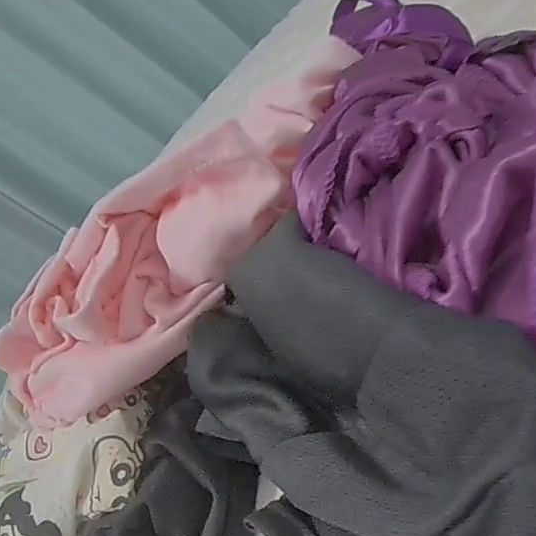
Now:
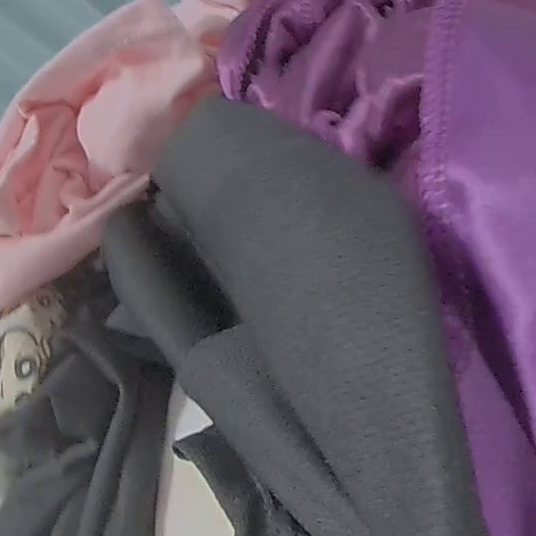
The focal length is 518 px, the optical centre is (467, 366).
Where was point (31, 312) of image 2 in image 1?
[122, 416]
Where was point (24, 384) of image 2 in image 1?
[120, 489]
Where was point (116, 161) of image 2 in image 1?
[198, 272]
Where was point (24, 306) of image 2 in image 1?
[115, 411]
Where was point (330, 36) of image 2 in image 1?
[410, 180]
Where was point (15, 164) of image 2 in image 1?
[99, 276]
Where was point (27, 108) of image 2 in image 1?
[105, 218]
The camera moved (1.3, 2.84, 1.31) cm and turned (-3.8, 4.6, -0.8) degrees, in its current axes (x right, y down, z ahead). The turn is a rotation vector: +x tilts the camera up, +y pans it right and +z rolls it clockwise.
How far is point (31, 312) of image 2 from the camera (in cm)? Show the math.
In image 1: (122, 416)
Lens distortion: too large to triangulate
Depth ≈ 16.5 cm
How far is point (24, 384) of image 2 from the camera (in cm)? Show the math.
In image 1: (120, 489)
Lens distortion: too large to triangulate
Depth ≈ 15.3 cm
